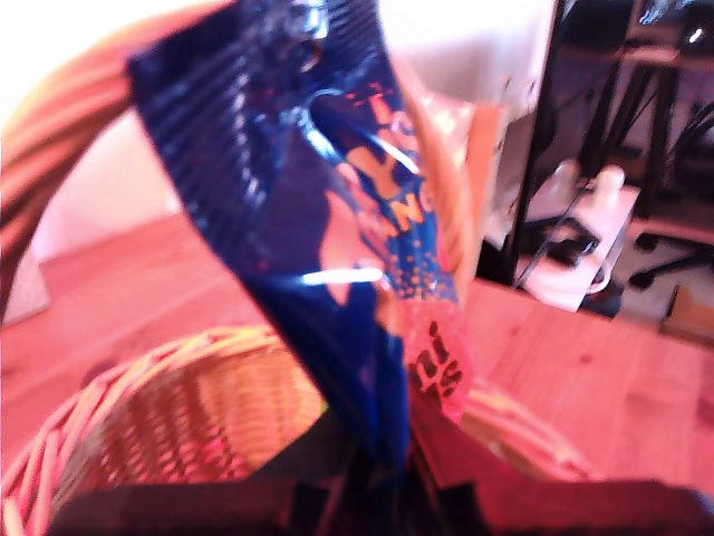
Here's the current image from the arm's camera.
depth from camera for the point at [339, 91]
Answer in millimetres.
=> Roughly 102 millimetres from the viewpoint.
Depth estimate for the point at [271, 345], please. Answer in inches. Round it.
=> It's about 10 inches away.
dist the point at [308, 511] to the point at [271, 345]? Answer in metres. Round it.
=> About 0.19 metres.
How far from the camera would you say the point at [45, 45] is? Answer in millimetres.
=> Roughly 482 millimetres.
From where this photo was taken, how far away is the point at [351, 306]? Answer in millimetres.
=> I'd say 83 millimetres.
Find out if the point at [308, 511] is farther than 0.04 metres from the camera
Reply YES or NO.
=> YES
